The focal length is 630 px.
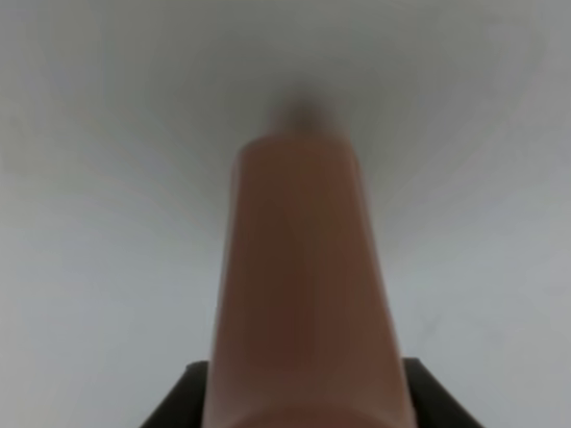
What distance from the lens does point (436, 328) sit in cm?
15.7

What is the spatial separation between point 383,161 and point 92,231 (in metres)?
0.067

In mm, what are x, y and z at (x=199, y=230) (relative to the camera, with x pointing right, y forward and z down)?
(-20, 145, 4)

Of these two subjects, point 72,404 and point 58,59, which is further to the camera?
point 72,404

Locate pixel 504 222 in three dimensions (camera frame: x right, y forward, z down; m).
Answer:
(0.050, 0.147, 0.002)

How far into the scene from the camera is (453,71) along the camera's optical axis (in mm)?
133

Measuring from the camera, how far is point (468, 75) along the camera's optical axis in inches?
5.26

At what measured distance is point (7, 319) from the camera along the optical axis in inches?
5.96

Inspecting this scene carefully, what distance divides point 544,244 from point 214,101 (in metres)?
0.083

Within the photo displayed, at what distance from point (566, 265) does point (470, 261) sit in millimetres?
23

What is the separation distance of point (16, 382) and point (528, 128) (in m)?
0.135

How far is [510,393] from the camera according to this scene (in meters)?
0.166

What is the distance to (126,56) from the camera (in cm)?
13.0

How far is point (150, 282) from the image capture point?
14.9 centimetres

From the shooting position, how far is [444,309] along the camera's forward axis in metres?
0.155

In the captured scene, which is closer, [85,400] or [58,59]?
[58,59]

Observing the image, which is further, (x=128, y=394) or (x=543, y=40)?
(x=128, y=394)

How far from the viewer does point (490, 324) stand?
0.157 m

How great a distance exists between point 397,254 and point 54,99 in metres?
0.083

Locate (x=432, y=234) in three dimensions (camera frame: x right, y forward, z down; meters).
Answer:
(0.034, 0.147, 0.005)

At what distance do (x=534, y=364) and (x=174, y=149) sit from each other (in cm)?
10.5
